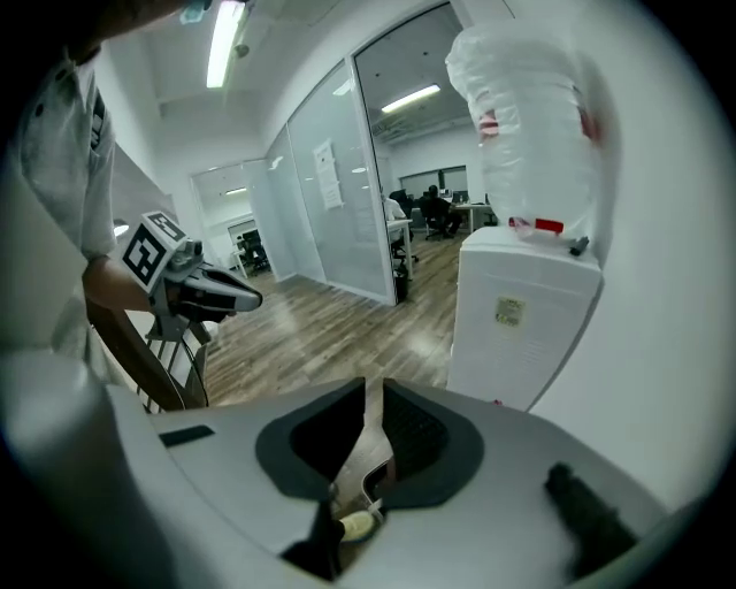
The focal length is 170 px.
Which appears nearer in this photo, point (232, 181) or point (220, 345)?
point (220, 345)

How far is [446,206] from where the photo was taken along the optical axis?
3.405m

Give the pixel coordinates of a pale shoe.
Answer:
[358, 525]

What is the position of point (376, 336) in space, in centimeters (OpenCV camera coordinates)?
(2.9, 34.3, 139.0)

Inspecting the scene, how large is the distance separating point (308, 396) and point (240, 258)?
5.920 m

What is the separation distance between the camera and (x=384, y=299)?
71.32 inches

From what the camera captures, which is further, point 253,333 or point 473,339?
point 253,333

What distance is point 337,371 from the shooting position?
113.0cm

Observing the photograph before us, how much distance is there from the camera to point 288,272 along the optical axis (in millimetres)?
3295

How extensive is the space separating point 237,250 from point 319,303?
440.0 centimetres

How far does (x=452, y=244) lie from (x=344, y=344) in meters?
3.107

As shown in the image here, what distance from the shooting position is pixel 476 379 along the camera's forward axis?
1.459 feet

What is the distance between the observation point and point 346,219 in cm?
165.2

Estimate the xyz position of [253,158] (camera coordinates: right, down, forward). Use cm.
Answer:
(-209.8, -239.6, 222.3)

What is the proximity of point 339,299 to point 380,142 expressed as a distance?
481.9 centimetres

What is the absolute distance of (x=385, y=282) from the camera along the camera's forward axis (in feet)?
5.517

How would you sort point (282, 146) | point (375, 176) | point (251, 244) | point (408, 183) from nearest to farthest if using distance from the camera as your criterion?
point (375, 176) < point (282, 146) < point (251, 244) < point (408, 183)

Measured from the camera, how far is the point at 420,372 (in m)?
1.011
